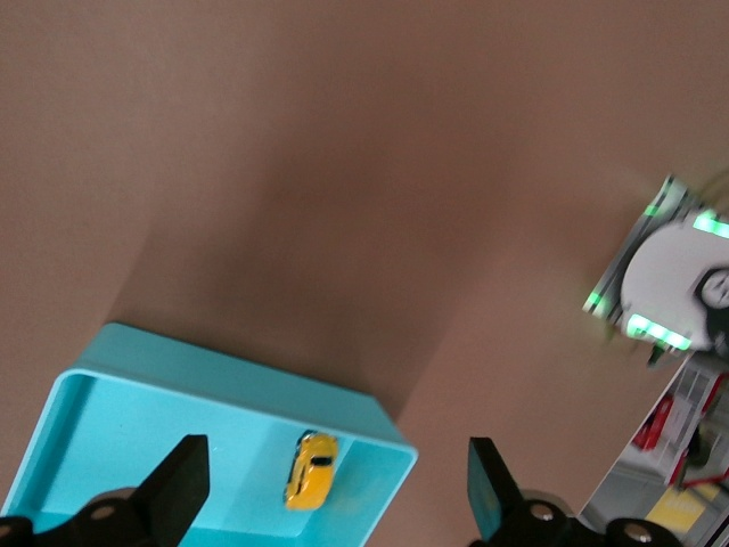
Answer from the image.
(1) What's the camera depth reading for the yellow beetle car near (x=310, y=471)? [cm]
Solution: 48.7
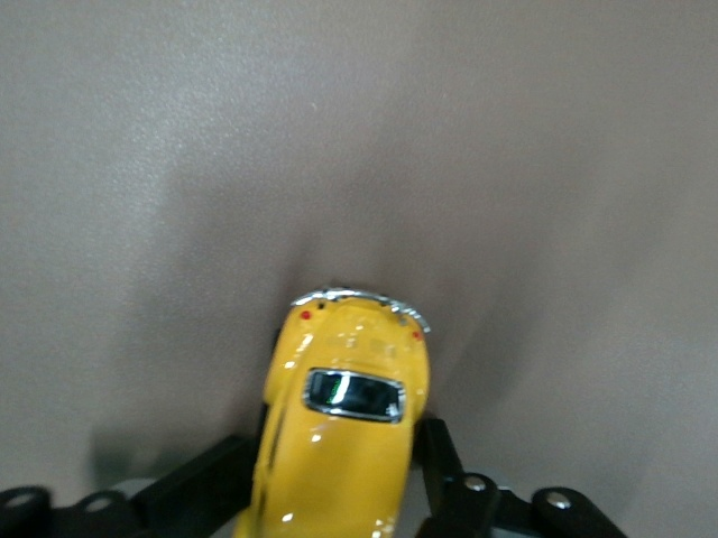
(2) What's the camera depth reading for point (x=150, y=472)? [cm]
Solution: 13.5
